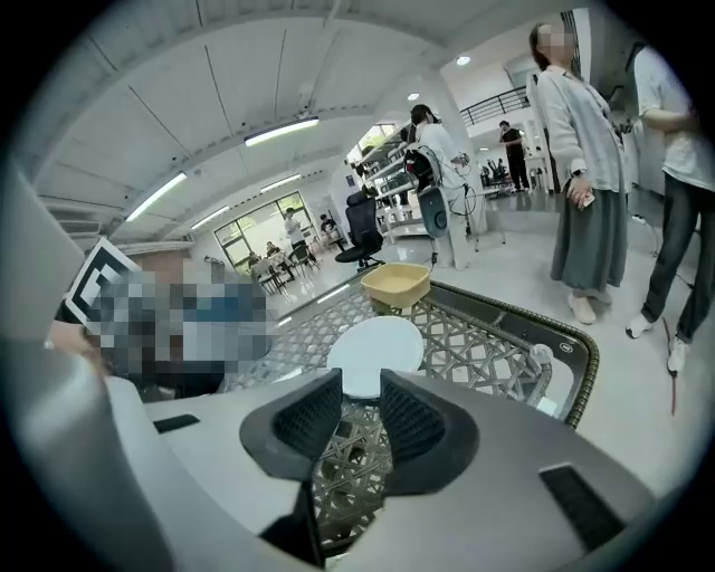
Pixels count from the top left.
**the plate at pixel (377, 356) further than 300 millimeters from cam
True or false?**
False

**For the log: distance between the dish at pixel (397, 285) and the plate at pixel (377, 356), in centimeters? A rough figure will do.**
Around 22 centimeters

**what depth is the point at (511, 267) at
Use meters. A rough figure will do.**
Around 1.29 meters

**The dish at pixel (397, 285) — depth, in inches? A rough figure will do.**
Around 17 inches

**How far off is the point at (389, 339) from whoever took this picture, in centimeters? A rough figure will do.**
Around 28 centimeters

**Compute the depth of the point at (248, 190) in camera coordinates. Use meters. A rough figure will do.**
Around 3.63 meters

